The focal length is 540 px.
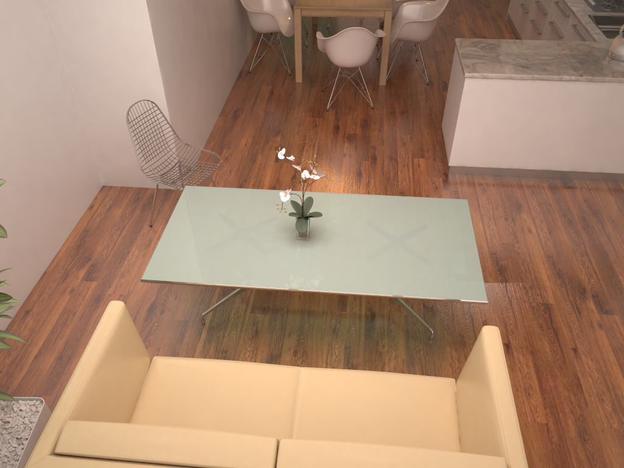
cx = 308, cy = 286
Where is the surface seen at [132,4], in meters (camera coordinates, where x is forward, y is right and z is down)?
(3.60, -1.17, -1.88)

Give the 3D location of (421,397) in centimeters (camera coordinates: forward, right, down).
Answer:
(254, 54, 52)

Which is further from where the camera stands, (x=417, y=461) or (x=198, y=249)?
(x=198, y=249)

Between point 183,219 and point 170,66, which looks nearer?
point 183,219

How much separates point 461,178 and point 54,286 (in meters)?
3.37

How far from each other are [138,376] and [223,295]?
45.3 inches

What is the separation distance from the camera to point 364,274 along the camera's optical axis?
9.71 feet

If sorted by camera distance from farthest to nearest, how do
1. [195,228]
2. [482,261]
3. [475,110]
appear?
[475,110], [482,261], [195,228]

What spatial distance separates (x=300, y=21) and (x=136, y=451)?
5.11 meters

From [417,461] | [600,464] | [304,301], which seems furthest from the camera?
[304,301]

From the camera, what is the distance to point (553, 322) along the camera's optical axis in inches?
136

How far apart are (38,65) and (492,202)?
3.51 m

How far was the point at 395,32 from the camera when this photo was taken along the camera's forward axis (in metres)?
6.04

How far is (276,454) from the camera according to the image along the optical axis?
75.2 inches

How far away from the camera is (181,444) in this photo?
1.92m

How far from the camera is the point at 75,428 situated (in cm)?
197

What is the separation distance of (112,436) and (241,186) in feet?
9.89

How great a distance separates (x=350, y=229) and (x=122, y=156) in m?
2.26

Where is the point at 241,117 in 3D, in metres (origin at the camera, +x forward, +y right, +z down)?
(5.54, -0.69, -1.73)

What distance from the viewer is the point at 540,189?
179 inches

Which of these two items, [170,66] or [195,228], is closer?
[195,228]

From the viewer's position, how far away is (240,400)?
2.53 meters

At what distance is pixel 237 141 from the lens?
204 inches
